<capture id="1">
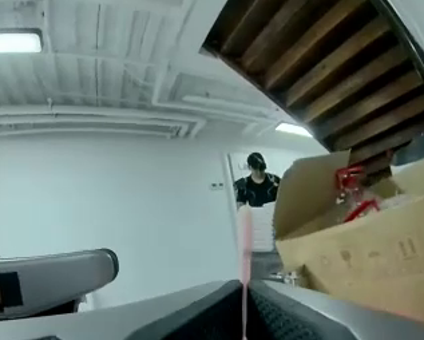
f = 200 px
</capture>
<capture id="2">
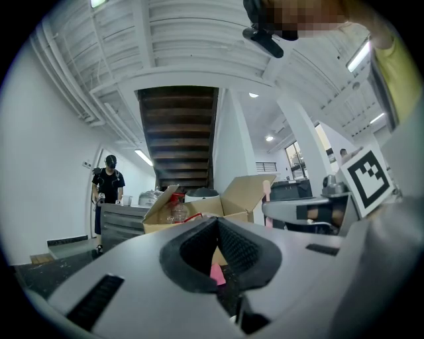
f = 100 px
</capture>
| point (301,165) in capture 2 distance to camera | 18.3 feet. |
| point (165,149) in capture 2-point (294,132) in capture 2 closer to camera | Point (294,132) in capture 2. |
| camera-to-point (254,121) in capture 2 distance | 15.0 feet. |
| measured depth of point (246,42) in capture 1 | 5.5 feet. |
